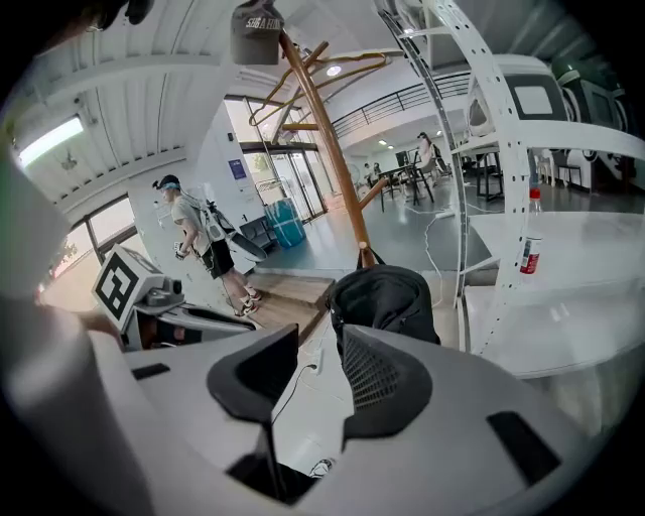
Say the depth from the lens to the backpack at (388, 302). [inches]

It's roughly 13.2 in from the lens.

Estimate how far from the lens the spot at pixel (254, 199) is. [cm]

315.0 cm, roughly.

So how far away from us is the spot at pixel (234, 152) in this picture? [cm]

The spot at pixel (234, 152) sits about 279.5 cm away.

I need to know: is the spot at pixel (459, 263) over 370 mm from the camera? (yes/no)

yes

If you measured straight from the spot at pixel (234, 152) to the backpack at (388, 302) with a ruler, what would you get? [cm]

Just about 407.8 cm.

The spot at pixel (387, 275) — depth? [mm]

The depth is 341 mm.

